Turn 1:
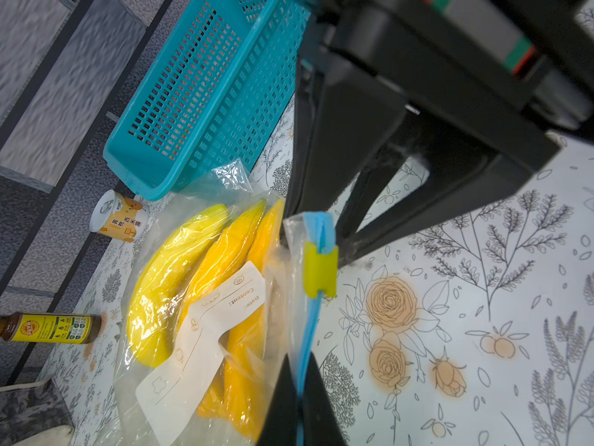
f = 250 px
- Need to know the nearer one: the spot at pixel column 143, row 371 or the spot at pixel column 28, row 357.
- the spot at pixel column 143, row 371
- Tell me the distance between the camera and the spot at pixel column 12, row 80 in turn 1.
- 399 millimeters
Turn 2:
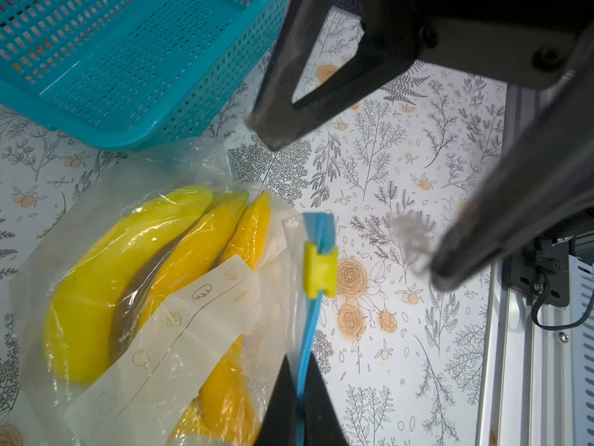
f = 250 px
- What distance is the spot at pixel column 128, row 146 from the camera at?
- 185 millimeters
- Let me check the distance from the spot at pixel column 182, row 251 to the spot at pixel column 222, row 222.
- 37 millimeters
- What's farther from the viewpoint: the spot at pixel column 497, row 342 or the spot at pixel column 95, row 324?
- the spot at pixel column 497, row 342
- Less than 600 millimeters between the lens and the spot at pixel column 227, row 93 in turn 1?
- yes
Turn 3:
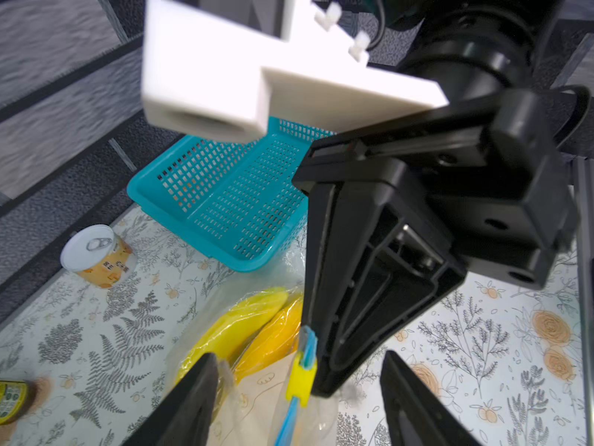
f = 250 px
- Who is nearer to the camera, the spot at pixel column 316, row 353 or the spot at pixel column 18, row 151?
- the spot at pixel column 316, row 353
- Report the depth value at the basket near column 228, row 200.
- 472 millimeters
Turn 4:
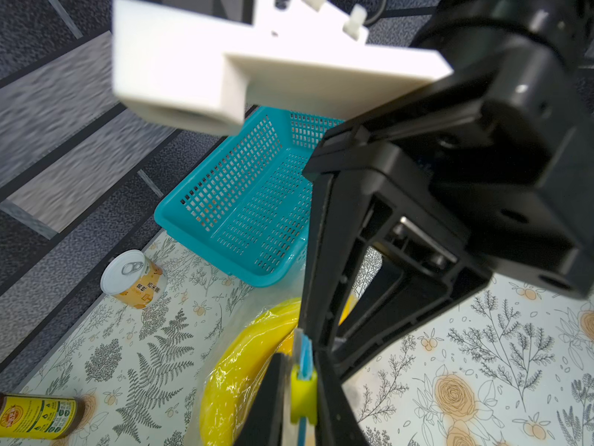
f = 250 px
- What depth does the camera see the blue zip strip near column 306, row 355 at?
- 84 millimeters
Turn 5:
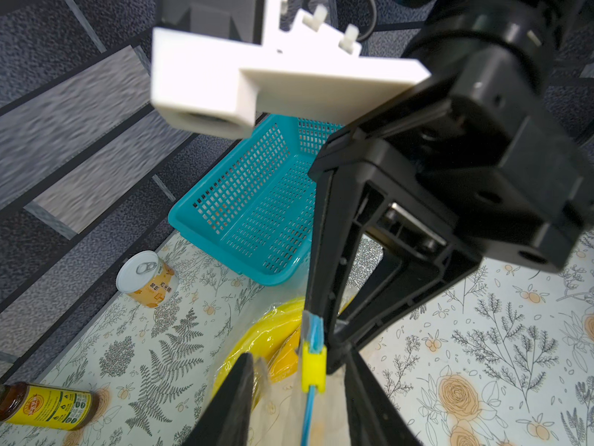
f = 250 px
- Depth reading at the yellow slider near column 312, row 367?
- 96 millimeters
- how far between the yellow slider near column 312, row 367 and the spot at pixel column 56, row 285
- 539 millimeters
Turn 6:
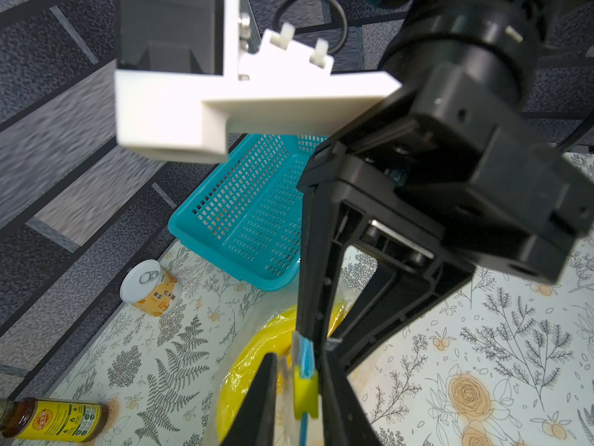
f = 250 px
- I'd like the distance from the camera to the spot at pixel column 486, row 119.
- 61 millimeters
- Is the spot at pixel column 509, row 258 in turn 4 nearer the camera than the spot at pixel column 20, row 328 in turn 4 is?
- yes
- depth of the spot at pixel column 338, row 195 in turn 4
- 87 millimeters
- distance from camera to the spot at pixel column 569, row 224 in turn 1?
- 161 millimeters
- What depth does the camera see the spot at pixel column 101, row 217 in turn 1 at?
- 425 millimeters
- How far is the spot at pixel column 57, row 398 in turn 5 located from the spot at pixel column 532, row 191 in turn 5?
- 493 millimeters
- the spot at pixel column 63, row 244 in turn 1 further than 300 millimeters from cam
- yes
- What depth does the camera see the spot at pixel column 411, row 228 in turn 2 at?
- 300 millimeters
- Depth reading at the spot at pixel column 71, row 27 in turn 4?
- 367 millimeters
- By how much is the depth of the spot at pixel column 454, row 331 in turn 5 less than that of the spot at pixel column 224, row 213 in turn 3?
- 141 millimeters
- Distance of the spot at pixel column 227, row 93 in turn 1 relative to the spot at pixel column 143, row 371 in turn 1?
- 259 millimeters
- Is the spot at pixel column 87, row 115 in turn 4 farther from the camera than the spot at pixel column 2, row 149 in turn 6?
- yes
